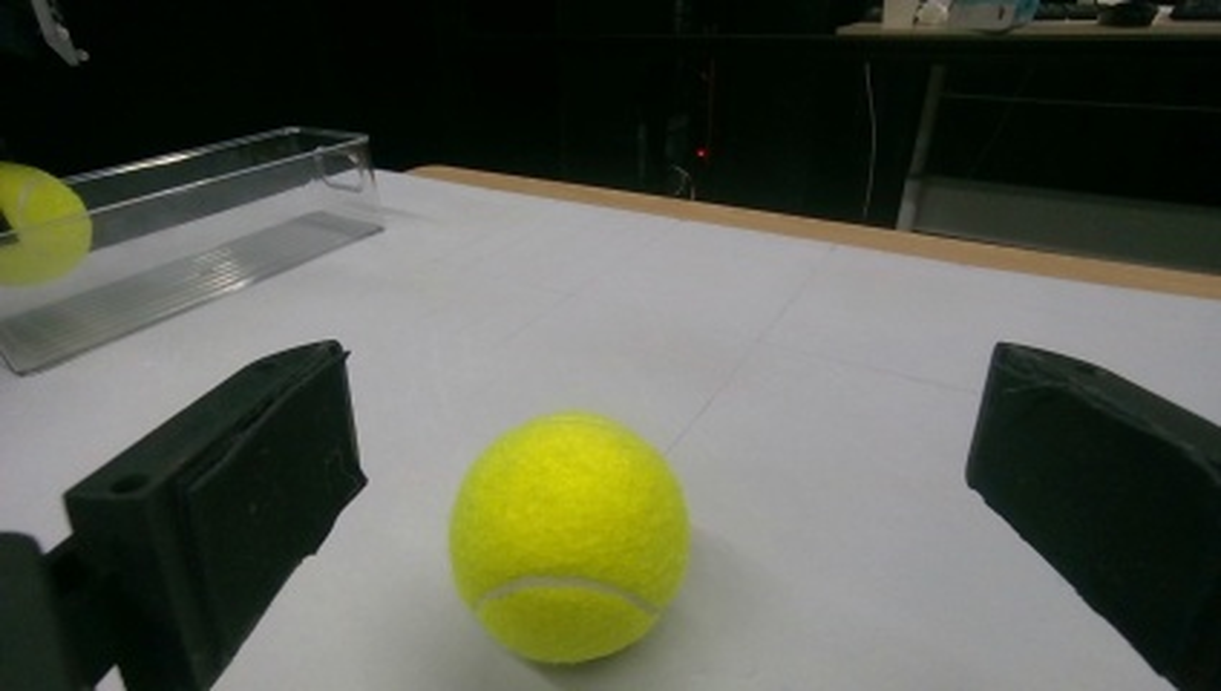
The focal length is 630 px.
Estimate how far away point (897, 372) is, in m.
0.297
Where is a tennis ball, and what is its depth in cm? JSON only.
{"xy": [571, 531], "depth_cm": 14.6}
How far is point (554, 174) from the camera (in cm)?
149.2
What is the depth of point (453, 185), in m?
0.596
